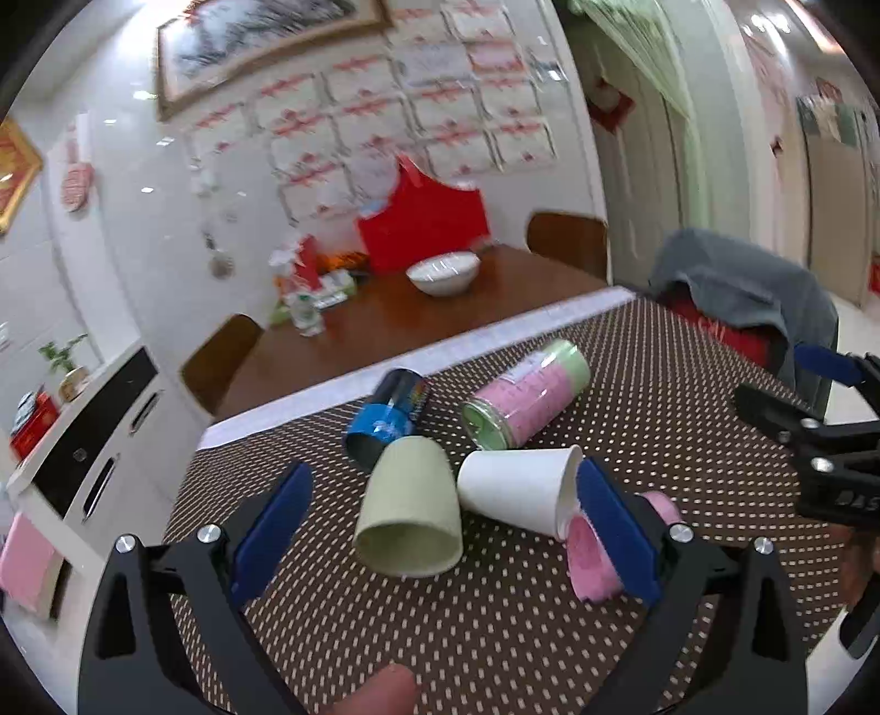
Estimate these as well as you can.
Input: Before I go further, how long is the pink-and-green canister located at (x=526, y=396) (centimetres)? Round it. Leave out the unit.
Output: 14
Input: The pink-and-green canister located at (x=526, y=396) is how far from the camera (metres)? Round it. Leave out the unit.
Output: 0.31
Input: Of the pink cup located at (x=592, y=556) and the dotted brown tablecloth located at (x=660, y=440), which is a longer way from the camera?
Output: dotted brown tablecloth
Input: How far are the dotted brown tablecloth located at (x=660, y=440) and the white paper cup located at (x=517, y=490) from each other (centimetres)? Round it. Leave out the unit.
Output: 17
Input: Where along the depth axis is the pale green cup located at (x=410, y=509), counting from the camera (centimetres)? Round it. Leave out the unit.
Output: 21
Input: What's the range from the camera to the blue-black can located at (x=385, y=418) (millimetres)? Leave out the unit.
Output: 329
